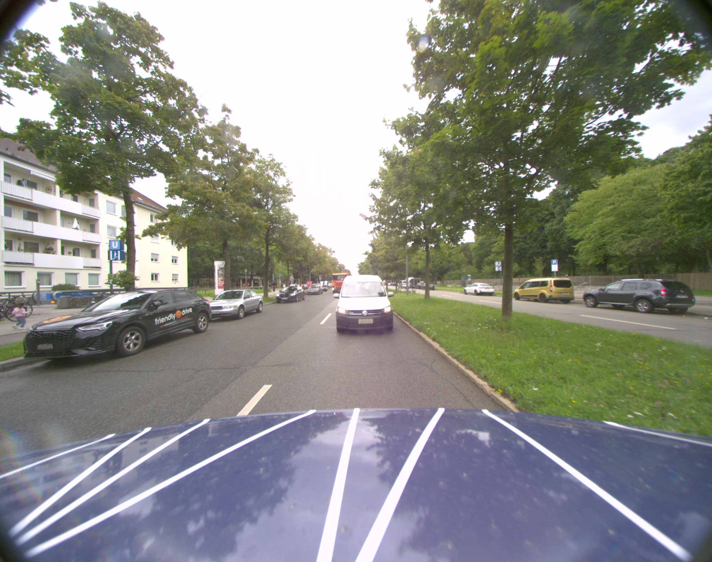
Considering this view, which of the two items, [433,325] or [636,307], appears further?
[636,307]

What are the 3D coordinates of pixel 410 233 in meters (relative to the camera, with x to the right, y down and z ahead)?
(3.01, -2.83, 14.14)

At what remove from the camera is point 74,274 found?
1032 inches

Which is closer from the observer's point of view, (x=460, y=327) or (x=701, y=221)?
(x=460, y=327)

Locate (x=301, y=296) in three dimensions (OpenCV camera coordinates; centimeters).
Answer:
(-519, 117, 2314)

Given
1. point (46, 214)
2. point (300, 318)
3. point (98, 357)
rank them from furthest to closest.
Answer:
point (46, 214) → point (300, 318) → point (98, 357)

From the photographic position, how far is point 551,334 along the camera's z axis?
6.36 metres

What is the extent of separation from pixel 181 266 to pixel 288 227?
3062 cm

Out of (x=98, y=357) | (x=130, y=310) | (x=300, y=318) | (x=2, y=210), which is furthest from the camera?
(x=2, y=210)

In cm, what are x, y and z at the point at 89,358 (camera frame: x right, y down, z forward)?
(-560, 155, 523)

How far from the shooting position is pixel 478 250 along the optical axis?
2882 inches

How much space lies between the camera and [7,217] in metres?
20.9

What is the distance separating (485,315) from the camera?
10.2 metres

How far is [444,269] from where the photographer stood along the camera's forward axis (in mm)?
62486

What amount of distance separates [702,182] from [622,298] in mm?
7615

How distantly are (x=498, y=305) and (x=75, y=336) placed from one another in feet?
62.1

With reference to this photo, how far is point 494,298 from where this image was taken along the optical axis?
83.0ft

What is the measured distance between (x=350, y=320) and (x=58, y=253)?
34.6 m

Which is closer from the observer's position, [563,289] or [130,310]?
[130,310]

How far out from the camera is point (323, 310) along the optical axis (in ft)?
50.1

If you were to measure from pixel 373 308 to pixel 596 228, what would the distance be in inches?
1287

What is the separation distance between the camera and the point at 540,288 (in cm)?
1875

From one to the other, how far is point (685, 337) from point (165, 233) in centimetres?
2043
